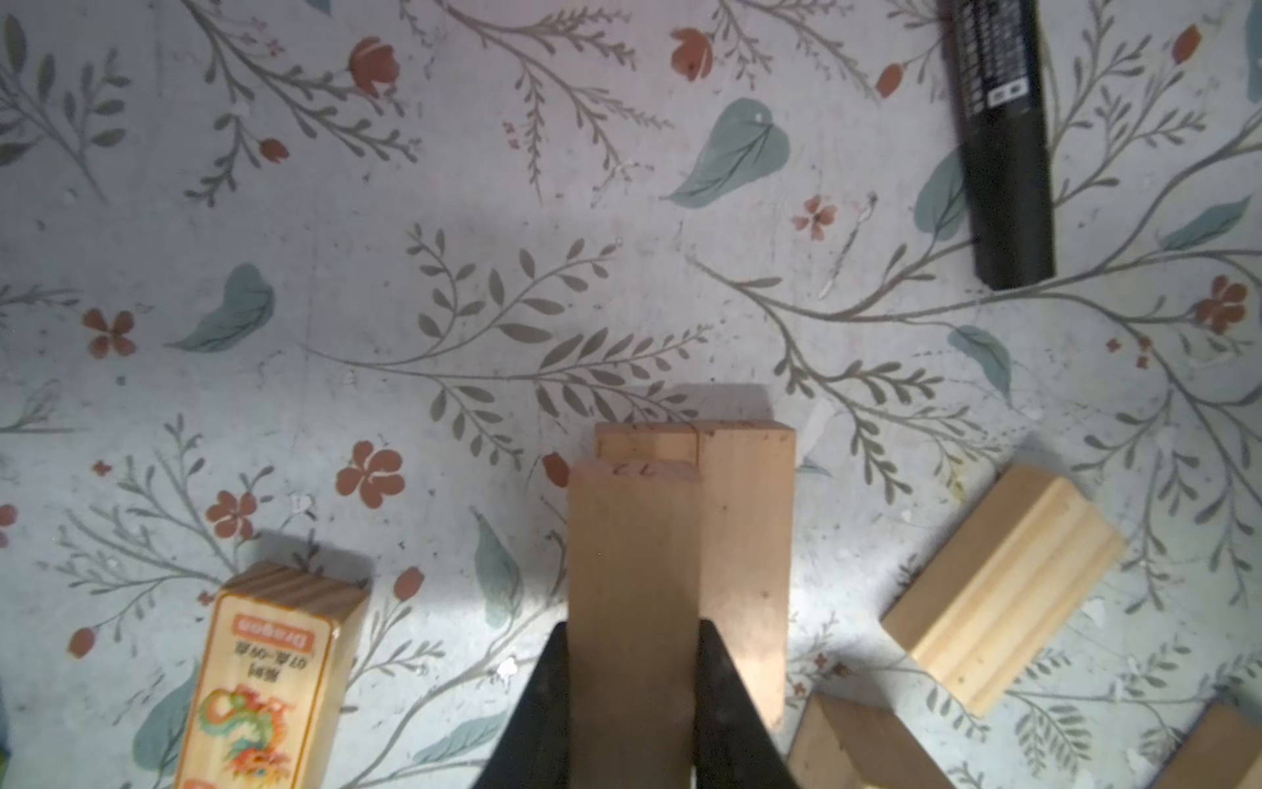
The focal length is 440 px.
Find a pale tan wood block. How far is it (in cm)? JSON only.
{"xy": [633, 628], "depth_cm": 8.3}
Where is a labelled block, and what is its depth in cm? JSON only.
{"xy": [743, 455], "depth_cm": 10.8}
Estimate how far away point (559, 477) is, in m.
0.120
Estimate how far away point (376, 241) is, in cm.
11.0
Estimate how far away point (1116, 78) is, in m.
0.120
